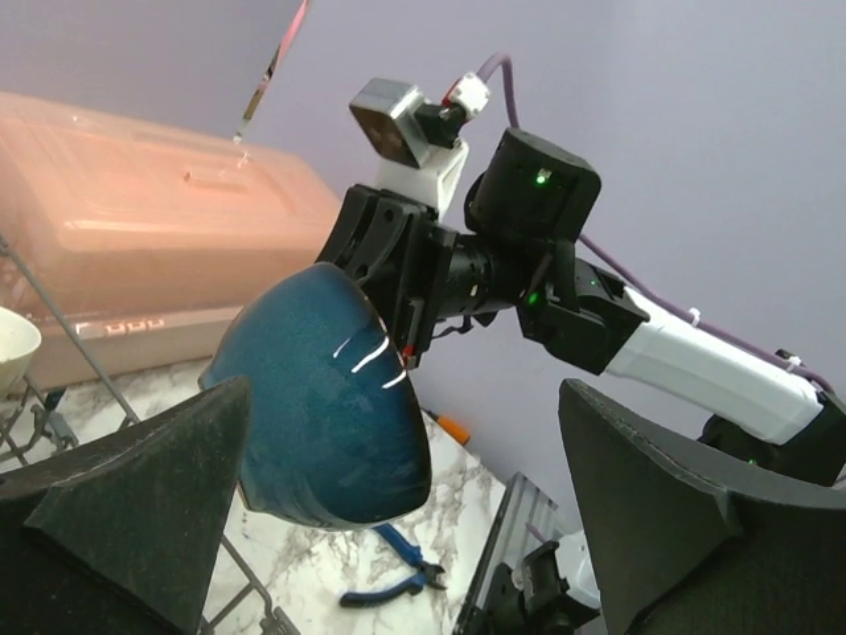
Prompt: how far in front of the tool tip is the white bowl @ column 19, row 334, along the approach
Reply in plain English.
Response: In the pointing direction, the distance still to close between the jaws and the white bowl @ column 19, row 334 is 15.1 centimeters.

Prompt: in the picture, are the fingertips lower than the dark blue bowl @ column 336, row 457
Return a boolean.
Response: False.

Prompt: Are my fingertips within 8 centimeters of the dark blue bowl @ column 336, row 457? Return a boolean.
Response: true

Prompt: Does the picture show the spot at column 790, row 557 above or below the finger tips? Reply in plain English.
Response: In the picture, the spot at column 790, row 557 is below the finger tips.

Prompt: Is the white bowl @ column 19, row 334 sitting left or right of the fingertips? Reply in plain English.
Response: To line up with the white bowl @ column 19, row 334, the gripper must shift left.

